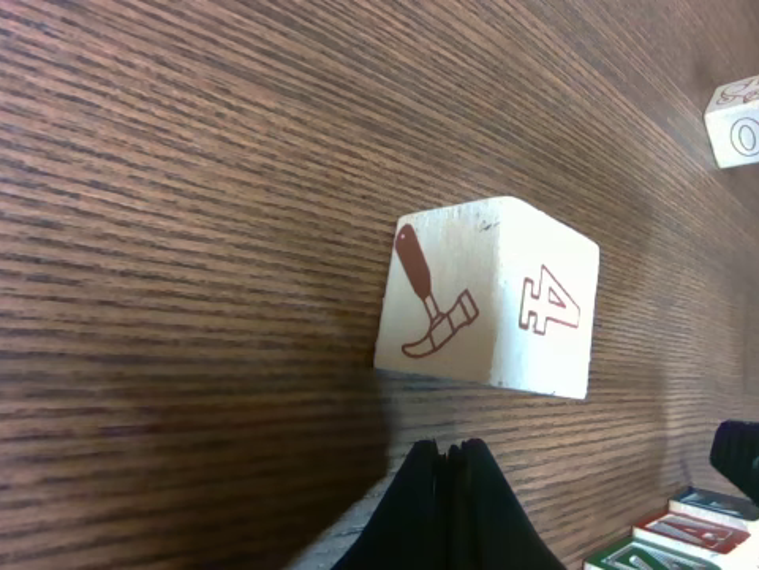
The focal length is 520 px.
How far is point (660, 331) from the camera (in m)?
0.19
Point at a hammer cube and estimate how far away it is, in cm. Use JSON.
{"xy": [486, 323], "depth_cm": 8.0}
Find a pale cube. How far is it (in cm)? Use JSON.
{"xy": [753, 119], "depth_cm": 22.5}
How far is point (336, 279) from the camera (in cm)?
9.3
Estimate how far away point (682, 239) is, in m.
0.21
